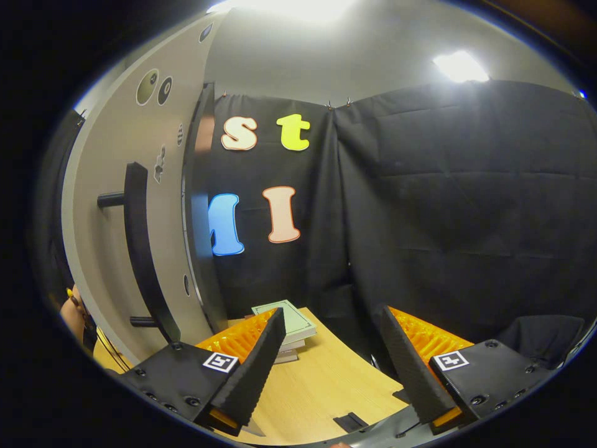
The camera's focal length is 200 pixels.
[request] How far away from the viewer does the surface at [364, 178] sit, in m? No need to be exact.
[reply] 0.85
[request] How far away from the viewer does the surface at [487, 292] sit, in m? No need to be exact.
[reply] 0.42
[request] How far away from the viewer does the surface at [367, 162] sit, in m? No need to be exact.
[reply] 0.83
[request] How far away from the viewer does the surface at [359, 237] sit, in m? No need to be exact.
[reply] 0.86
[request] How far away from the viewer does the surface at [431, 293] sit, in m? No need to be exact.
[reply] 0.59
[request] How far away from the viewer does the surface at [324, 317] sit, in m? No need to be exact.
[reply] 0.99
